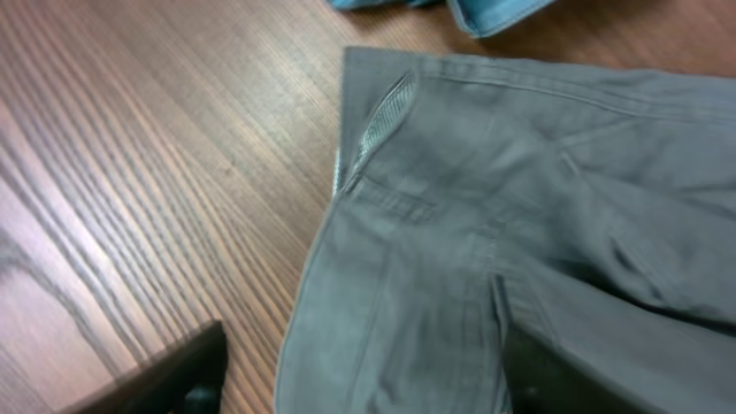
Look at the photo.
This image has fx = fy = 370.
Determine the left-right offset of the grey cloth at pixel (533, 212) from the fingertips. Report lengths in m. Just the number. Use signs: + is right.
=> 0.102
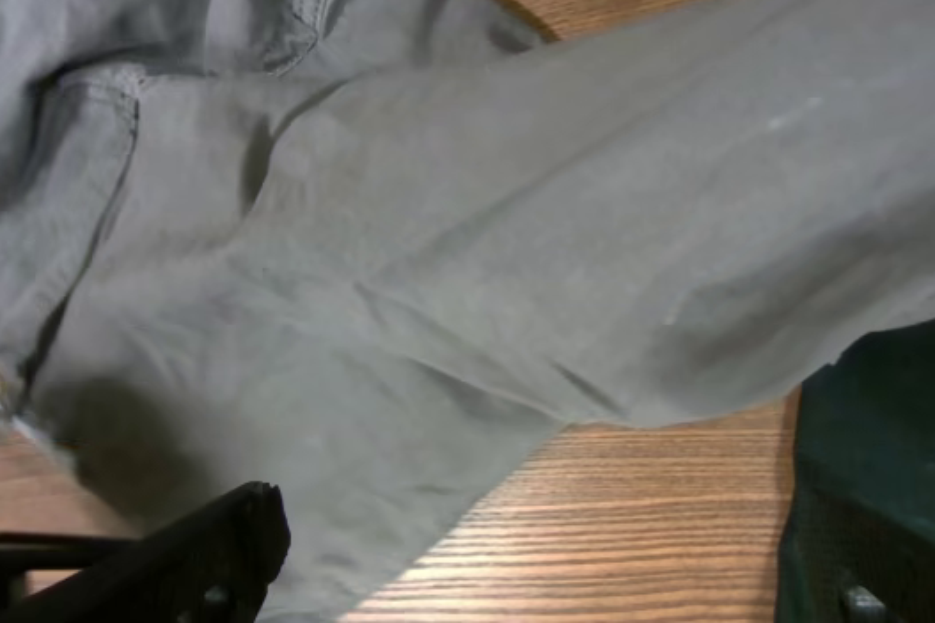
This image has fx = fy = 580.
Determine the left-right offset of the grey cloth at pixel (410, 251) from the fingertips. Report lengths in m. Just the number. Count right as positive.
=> -0.055
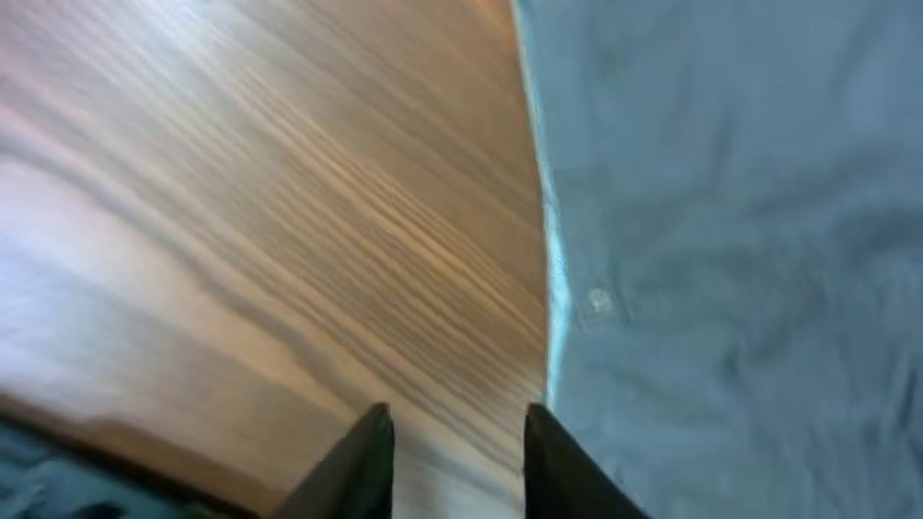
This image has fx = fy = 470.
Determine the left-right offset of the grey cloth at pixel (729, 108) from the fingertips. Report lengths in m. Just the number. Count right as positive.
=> 0.200
